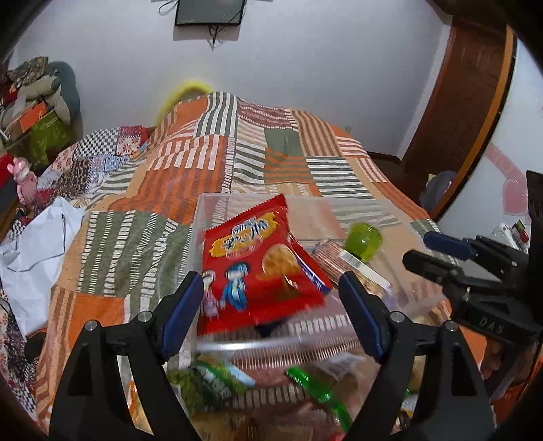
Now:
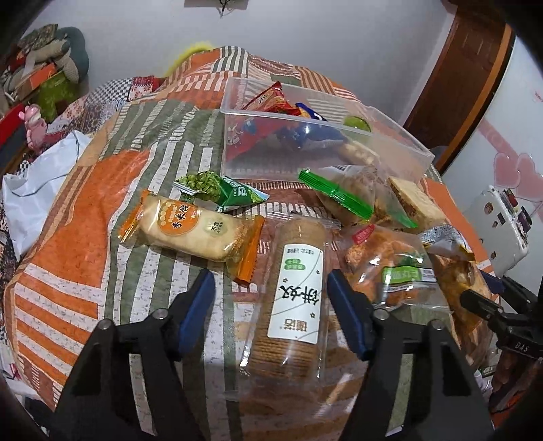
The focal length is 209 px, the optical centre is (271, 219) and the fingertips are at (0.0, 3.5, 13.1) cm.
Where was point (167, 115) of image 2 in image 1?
[136, 242]
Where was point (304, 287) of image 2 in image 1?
out of view
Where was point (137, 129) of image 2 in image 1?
[107, 260]
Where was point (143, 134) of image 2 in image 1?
[114, 275]
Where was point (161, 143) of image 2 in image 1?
[133, 298]
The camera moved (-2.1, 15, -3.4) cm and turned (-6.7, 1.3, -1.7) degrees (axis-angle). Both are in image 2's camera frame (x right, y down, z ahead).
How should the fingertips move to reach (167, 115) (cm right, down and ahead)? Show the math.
Same point in image 1: (136, 242)
Lens distortion: too large to triangulate
Depth by eye: about 24.7 cm
Right of the camera: about -15.0 cm
Down from the camera: about -15.0 cm
Offset = (right, down, depth) - fingertips = (-15.0, -15.0, 24.7) - (0.0, 3.5, 13.1) = (-15.0, -18.5, 11.6) cm
Would closing now pinch that exact spot? no
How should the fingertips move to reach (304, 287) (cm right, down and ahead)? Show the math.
Same point in image 1: out of view, so can't triangulate
Depth by eye: about 10.6 cm
Right of the camera: about 1.7 cm
Down from the camera: about 3.6 cm
Offset = (right, down, depth) - fingertips = (1.7, 3.6, 10.6) - (0.0, 3.5, 13.1) = (1.7, 0.1, -2.5) cm
Would closing now pinch that exact spot? yes
